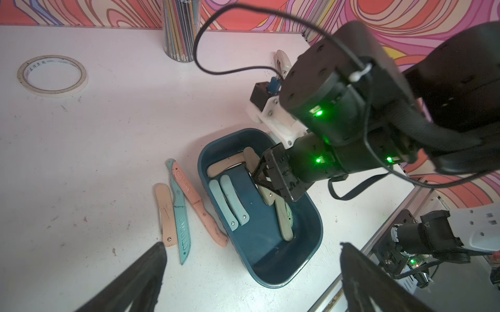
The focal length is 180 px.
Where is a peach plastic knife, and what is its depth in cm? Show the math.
Position in the image: (191, 195)
Edges: (172, 166), (225, 246)
Apparent size = √((225 - 172)² + (246 - 166)²) = 96 px
Real size ≈ 16.1 cm
Depth = focal length · real size / apparent size = 180 · 16.1 / 96 = 30.2 cm
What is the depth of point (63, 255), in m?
0.233
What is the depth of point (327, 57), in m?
0.114
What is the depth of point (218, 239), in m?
0.298
